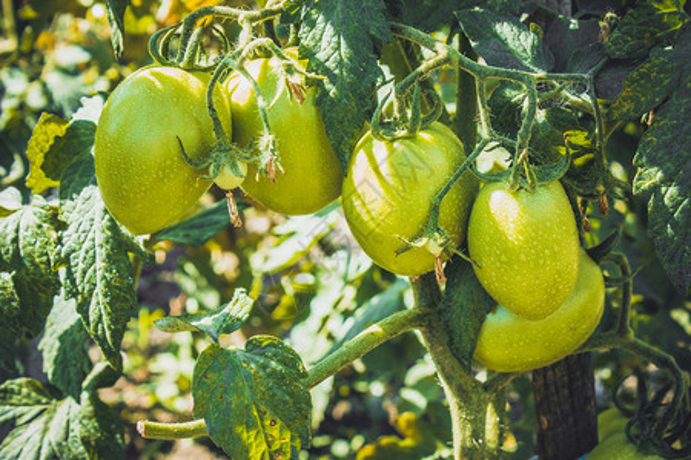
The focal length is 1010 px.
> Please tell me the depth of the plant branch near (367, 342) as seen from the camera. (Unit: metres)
0.441 m
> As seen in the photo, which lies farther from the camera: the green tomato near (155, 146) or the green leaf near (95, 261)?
the green leaf
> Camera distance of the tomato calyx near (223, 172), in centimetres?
37.6 cm
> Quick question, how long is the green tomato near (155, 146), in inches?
2.5 in
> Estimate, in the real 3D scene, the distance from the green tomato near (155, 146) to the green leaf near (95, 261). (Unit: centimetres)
9.4 cm
